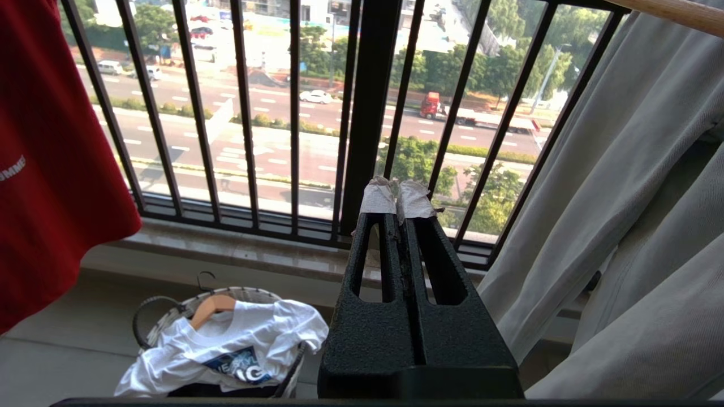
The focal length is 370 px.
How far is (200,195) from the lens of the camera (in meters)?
1.734

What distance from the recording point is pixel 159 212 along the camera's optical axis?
66.02 inches

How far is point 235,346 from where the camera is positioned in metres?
0.837

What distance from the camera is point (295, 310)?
0.910 metres

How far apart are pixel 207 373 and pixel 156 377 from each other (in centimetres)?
10.2

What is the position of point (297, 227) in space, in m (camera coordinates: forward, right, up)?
(1.695, -0.319, -0.105)

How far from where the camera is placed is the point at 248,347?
2.767ft

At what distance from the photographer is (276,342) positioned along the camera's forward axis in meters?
0.854

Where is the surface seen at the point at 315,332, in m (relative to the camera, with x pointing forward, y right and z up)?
(0.861, -0.120, -0.300)

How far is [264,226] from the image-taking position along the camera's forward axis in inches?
66.74

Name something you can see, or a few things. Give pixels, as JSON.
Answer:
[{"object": "white T-shirt", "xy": [226, 345]}, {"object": "laundry basket", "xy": [164, 322]}, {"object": "small wooden hanger", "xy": [212, 306]}, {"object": "black window railing", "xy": [362, 113]}, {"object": "pale grey-green garment", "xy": [622, 226]}]

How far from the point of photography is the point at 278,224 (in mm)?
1713
